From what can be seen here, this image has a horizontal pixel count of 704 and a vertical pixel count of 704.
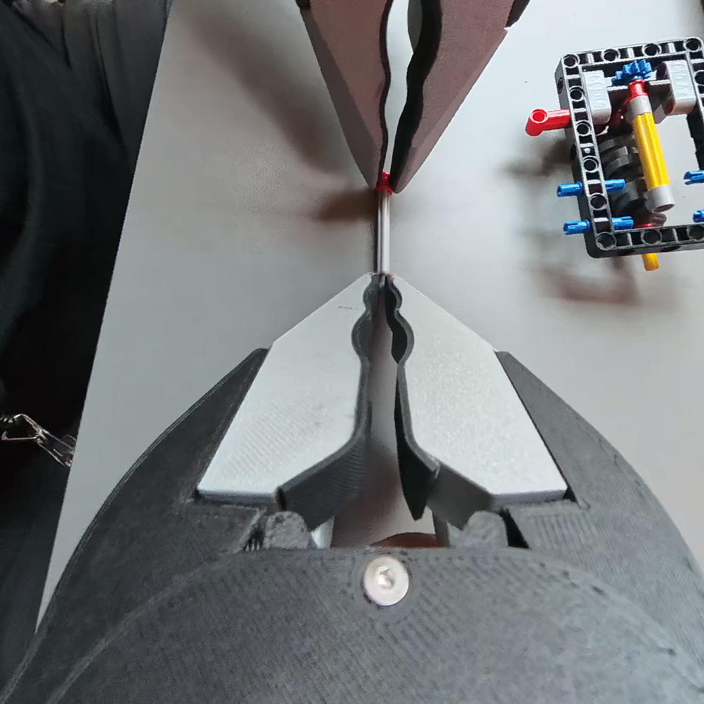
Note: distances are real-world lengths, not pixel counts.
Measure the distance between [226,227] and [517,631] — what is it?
151 millimetres

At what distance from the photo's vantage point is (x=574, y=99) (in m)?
0.144

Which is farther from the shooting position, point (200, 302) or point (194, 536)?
point (200, 302)

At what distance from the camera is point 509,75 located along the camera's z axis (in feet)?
0.547

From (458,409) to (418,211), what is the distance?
0.346 feet

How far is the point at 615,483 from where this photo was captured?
0.065 meters

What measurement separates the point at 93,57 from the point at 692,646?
0.410 meters

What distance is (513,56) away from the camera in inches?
6.62

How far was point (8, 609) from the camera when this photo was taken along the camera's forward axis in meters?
0.227

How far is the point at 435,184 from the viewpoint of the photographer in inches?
6.22

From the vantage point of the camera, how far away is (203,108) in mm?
159

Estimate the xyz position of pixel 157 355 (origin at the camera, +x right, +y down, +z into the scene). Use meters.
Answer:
(-0.069, 0.000, 0.146)

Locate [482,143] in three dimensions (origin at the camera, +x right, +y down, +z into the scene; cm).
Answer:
(5.9, -9.6, 16.2)

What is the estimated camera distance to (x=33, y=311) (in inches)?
7.17

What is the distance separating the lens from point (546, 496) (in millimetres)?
65

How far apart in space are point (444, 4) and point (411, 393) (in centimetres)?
10.8

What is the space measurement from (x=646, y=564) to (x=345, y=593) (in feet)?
0.141

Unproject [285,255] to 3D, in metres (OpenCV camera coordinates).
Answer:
(-0.026, -0.040, 0.152)

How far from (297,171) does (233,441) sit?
0.123m

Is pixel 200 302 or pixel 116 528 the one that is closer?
pixel 116 528
